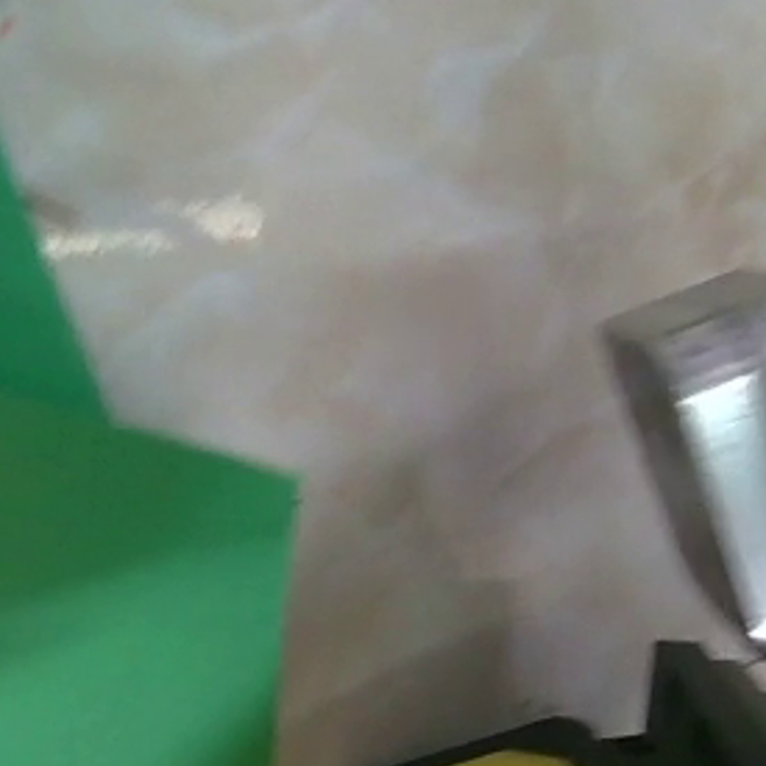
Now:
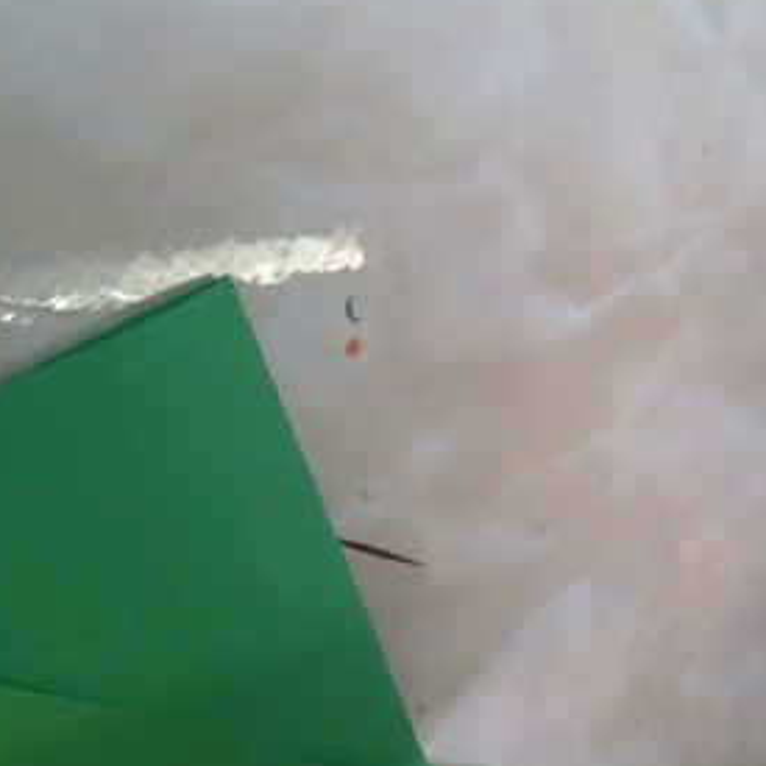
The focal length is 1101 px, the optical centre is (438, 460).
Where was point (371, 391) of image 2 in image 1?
[26, 67]
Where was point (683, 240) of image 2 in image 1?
[326, 0]
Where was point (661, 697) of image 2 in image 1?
[324, 390]
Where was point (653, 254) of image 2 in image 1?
[296, 6]
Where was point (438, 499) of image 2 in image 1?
[93, 170]
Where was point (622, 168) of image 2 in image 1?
out of view
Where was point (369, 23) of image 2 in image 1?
out of view
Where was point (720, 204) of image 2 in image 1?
out of view
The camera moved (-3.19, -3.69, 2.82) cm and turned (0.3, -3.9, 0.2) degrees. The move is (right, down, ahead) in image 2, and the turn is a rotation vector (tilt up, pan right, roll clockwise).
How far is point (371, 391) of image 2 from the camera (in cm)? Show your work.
Match in image 1: (26, 67)
Lens distortion: small
Without the rotation = (26, 67) rotated by (-0.3, 3.9, -0.2) degrees = (109, 84)
Parallax in y = 84 − 391 = -307 px
Pixels from centre = 84 − 460 = -376 px
Depth = (focal length × move down − pixels from centre × move ahead) / parallax = (1101 × (-3.69) − (-376) × 2.82) / (-307) = (-4062.69 − (-1060.32)) / (-307) = -3002.37 / (-307) = 9.8 cm
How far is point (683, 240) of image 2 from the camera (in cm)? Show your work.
Match in image 1: (326, 0)
Lens distortion: small
Without the rotation = (326, 0) rotated by (-0.3, 3.9, -0.2) degrees = (400, 9)
Parallax in x = 400 − 683 = -283 px
Pixels from centre = 400 − 438 = -38 px
Depth = (focal length × move right − pixels from centre × move ahead) / parallax = (1101 × (-3.19) − (-38) × 2.82) / (-283) = (-3512.19 − (-107.16)) / (-283) = -3405.03 / (-283) = 12.0 cm
